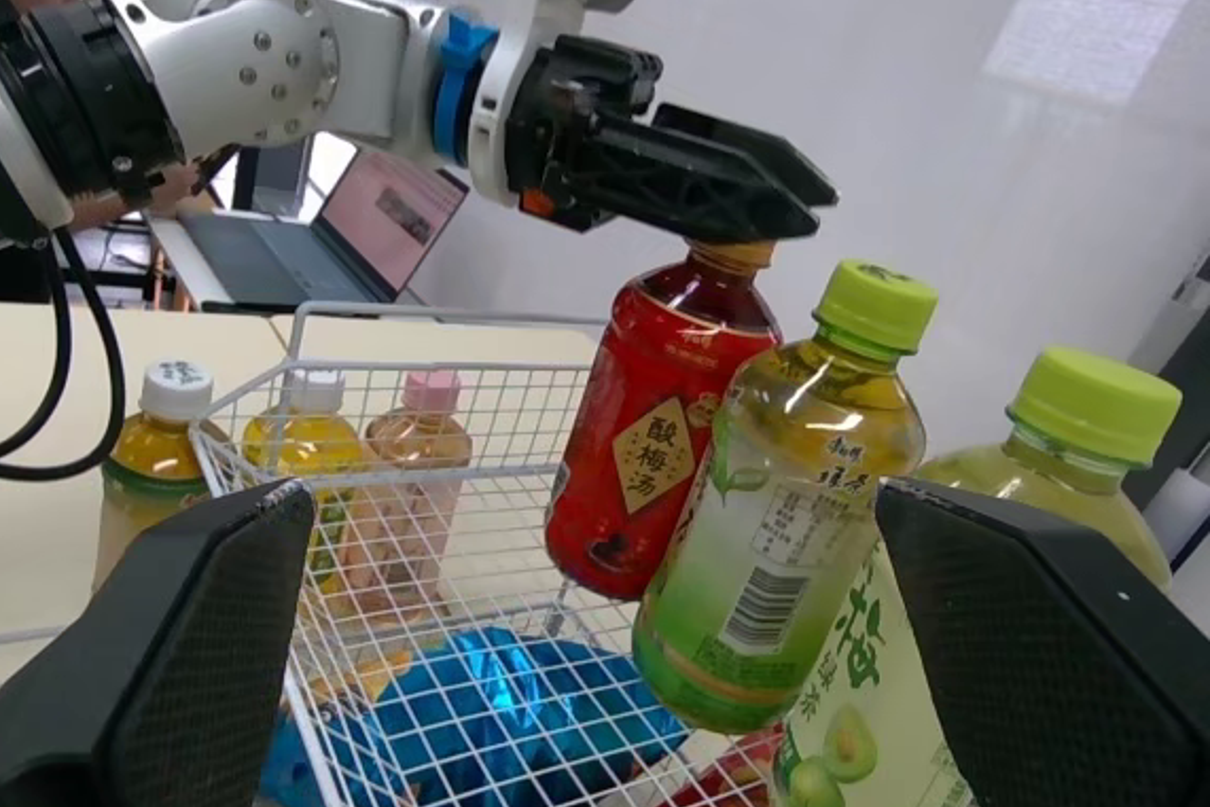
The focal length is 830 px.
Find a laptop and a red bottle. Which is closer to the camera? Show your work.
Laptop: at (388, 210), depth: about 113.1 cm
Red bottle: at (689, 318), depth: about 26.9 cm
Compare the depths: 26.9 < 113.1
Closer to the camera: red bottle
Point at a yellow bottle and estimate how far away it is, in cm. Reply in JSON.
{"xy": [153, 475], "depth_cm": 34.3}
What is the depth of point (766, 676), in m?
0.25
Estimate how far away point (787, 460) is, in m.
0.23
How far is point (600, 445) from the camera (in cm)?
29.7
